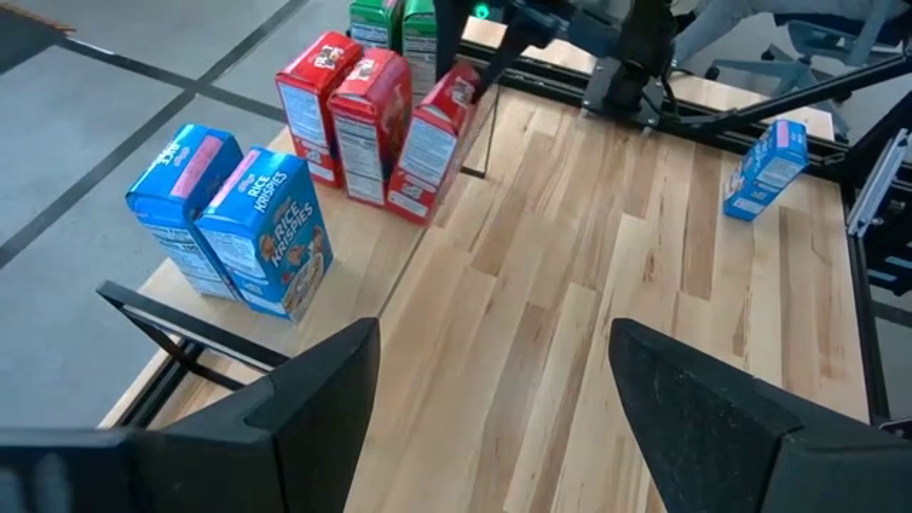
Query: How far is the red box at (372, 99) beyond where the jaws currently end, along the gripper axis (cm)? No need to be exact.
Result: 28
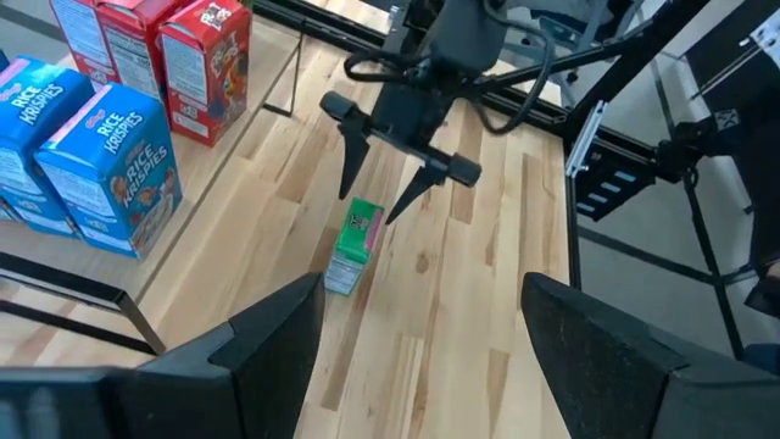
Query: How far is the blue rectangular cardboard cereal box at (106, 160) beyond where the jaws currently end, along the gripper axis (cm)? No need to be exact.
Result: 14
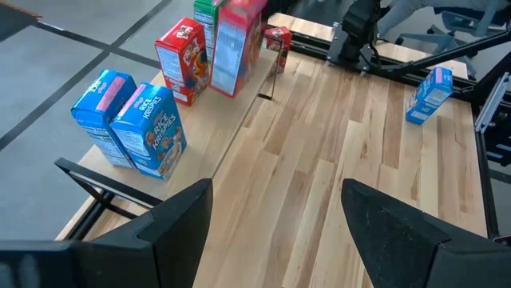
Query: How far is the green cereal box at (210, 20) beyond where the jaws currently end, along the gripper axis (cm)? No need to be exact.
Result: 40
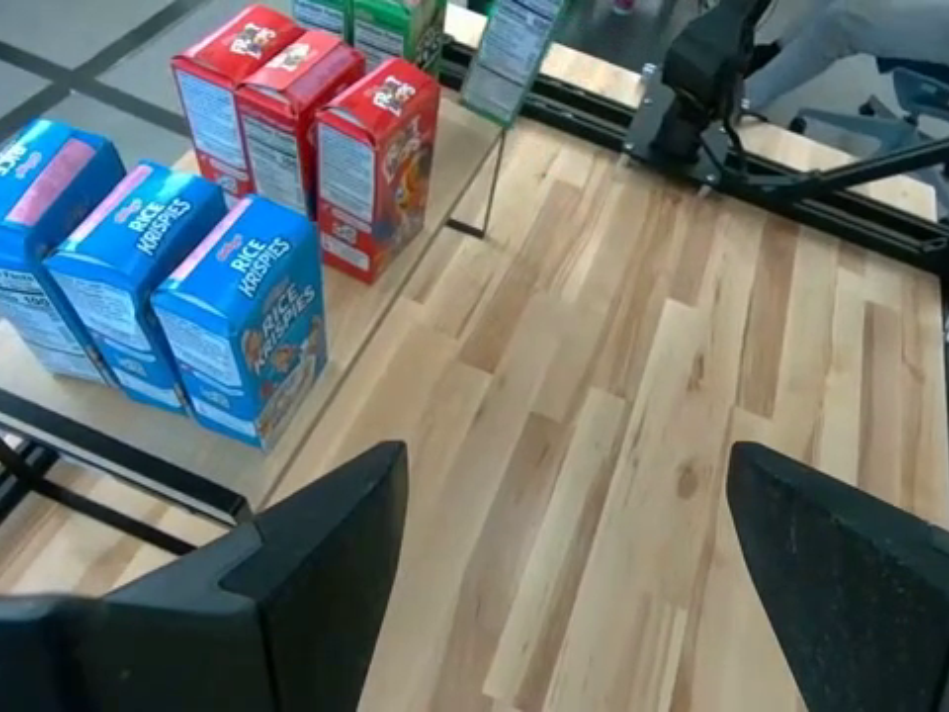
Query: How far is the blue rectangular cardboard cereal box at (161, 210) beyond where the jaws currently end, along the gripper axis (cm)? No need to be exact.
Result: 20
